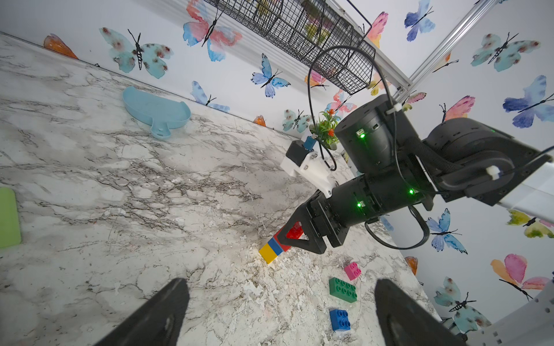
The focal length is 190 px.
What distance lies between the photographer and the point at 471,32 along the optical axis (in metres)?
0.694

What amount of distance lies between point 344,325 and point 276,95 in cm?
66.8

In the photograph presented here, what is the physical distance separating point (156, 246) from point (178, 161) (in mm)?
187

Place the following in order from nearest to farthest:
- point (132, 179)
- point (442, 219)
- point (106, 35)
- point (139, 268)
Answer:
point (139, 268)
point (132, 179)
point (106, 35)
point (442, 219)

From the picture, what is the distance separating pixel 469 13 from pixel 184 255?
3.632 ft

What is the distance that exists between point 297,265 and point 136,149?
0.416 metres

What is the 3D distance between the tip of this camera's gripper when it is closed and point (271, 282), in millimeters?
322

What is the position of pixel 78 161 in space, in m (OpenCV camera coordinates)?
(-0.345, -0.025, 0.333)

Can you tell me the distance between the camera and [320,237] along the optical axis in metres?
0.266

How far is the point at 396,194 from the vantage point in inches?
8.73

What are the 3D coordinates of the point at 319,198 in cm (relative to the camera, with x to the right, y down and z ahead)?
(5.4, 2.8, 26.2)

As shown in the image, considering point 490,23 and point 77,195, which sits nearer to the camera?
point 77,195

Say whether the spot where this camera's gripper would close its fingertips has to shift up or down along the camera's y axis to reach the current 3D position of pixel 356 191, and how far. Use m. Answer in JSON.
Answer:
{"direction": "up", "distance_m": 0.033}

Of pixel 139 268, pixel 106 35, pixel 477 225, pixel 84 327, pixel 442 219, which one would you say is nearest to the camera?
pixel 84 327

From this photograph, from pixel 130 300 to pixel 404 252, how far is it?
87.6cm

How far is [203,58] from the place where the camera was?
0.579m

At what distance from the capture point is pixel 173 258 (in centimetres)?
31.8

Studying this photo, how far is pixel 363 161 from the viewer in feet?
0.730

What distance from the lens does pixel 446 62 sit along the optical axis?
74.3 cm

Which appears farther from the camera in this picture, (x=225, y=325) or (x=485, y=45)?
(x=485, y=45)

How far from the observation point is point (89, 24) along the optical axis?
467 mm

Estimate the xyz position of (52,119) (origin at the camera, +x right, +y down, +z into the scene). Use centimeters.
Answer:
(-41.3, -9.8, 35.3)

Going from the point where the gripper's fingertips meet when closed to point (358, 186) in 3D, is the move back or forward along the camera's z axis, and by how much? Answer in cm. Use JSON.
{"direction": "forward", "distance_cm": 15.3}

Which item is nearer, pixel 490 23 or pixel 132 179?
pixel 132 179

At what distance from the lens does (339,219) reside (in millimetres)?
265

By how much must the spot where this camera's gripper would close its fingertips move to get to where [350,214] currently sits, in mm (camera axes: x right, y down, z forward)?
(93, -3, 161)

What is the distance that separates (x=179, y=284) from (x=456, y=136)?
0.893 feet
